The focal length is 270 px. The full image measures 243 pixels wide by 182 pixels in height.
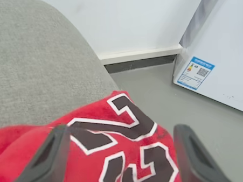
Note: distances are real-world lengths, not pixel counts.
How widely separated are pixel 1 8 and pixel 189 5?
0.557m

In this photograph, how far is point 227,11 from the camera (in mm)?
674

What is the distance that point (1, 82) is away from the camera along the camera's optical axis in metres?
0.236

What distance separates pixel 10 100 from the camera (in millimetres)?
225

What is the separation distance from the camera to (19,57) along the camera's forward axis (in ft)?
0.884

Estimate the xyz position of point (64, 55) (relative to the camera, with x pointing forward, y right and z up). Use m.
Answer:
(0.298, -0.063, 0.039)

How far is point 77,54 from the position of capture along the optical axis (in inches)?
12.23

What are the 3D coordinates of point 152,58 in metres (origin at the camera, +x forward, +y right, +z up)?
(0.855, 0.098, 0.103)

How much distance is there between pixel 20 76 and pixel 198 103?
0.718m

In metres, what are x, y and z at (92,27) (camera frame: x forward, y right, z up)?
(0.652, -0.070, 0.153)

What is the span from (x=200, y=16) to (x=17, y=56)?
0.598m

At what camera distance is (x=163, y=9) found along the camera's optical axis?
0.721 m

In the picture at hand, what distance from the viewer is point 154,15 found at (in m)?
0.725

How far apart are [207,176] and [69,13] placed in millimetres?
569

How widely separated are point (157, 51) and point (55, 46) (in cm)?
56.7

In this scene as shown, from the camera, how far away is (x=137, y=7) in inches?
26.55

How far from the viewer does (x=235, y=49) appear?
72.5 cm
